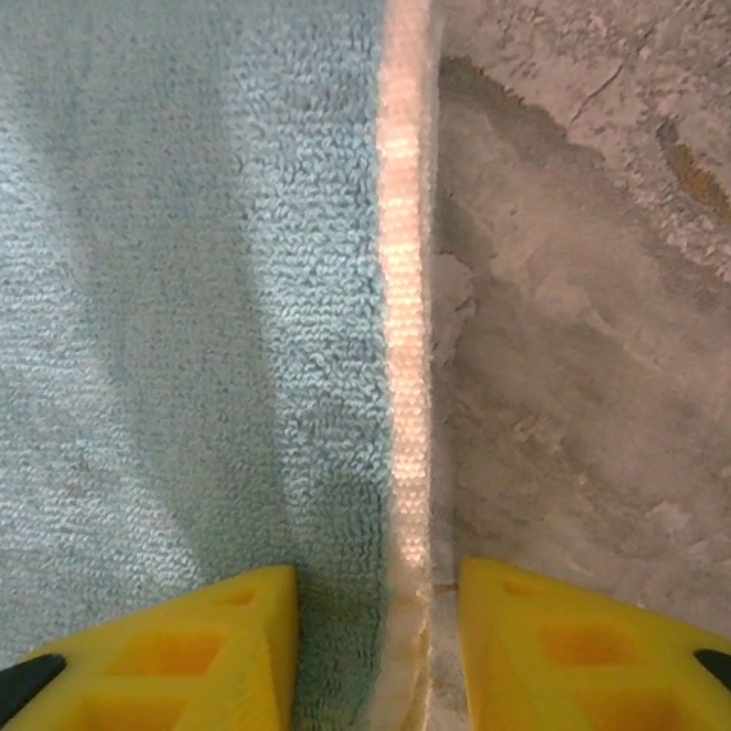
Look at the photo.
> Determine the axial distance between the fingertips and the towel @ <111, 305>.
2.2 cm.
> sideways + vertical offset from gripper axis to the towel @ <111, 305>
Left 4.3 cm, up 4.0 cm.
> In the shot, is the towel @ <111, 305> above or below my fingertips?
Above.
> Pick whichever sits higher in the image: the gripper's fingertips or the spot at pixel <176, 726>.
The gripper's fingertips.
